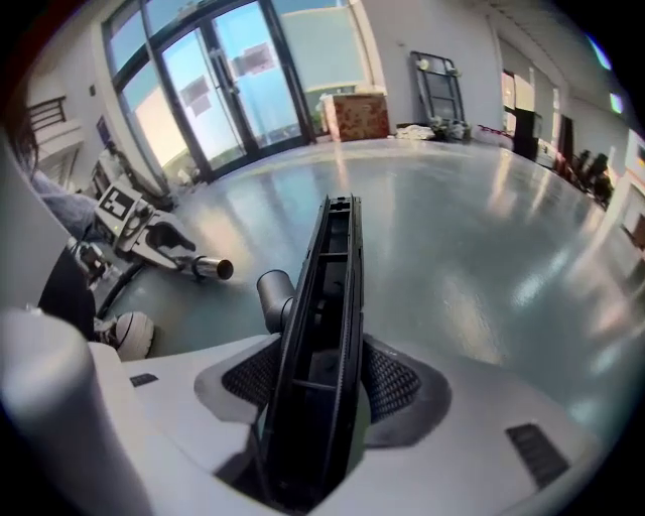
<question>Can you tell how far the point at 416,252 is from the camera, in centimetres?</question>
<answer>~17.8 cm</answer>
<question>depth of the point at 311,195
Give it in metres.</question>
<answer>~0.384 m</answer>
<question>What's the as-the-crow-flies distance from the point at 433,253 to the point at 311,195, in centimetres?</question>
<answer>~31.9 cm</answer>
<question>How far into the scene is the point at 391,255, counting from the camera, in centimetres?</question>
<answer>~18.4 cm</answer>
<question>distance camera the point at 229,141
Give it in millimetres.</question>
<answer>~1530 mm</answer>
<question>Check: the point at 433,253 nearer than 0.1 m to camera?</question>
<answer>no</answer>
